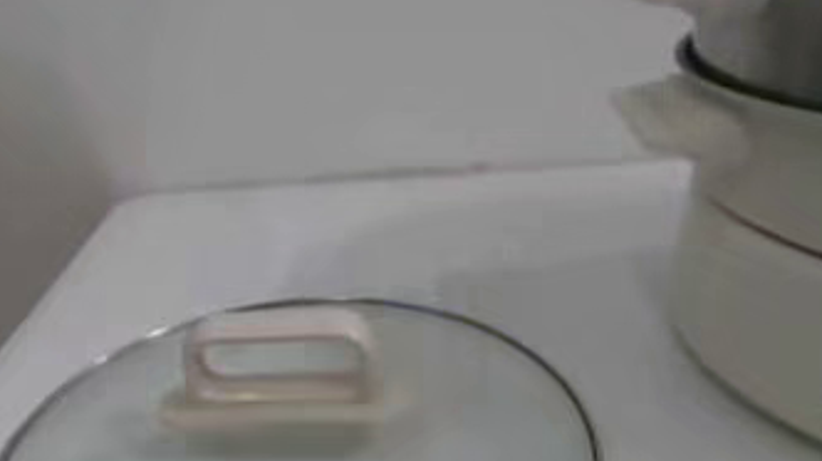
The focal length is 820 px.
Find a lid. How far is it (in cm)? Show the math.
Position in the image: (350, 422)
Opposite edges: (9, 446), (593, 435)
Size in the image = sqrt((593 - 9)^2 + (446 - 435)^2) = 584 px
Physical size: about 28.8 cm
Distance from the camera = focal length * physical size / size in the image = 820 * 28.8 / 584 = 40.4 cm
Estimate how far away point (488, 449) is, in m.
0.376
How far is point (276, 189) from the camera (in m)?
0.715
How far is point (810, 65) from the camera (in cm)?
30.0
